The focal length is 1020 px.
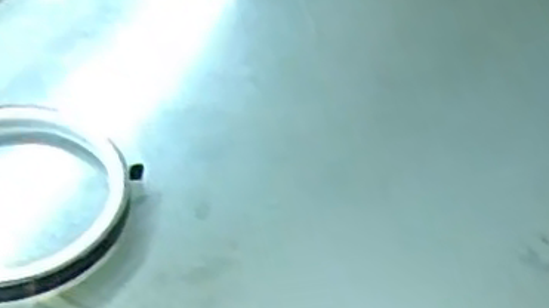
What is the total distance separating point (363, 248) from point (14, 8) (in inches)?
7.92

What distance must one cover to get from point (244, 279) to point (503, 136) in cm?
12.2

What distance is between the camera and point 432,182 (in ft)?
1.184

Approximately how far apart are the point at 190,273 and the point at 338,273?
0.158 feet

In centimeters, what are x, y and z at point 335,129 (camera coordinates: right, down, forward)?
(2.3, -0.9, 38.2)

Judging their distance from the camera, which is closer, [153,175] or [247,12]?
[153,175]

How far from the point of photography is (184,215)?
1.148 ft

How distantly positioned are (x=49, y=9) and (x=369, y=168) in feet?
0.574

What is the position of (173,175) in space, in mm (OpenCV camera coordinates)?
(-36, 8, 364)

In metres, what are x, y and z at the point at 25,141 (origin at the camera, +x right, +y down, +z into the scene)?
(-0.092, -0.005, 0.374)

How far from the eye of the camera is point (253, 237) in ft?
1.126

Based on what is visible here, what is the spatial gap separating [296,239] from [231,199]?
3.0 cm

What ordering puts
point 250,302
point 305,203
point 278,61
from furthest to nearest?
point 278,61, point 305,203, point 250,302

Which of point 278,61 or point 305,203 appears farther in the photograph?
point 278,61

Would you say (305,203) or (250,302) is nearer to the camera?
(250,302)

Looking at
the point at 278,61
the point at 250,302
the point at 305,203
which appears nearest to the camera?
the point at 250,302

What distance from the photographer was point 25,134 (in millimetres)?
373

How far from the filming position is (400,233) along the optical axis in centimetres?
34.5

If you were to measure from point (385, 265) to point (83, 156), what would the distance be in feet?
0.385

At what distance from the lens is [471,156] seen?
1.232ft

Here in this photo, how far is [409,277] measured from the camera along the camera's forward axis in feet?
1.092

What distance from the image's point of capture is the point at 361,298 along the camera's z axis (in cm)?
32.5

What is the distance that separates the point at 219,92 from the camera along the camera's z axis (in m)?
0.395
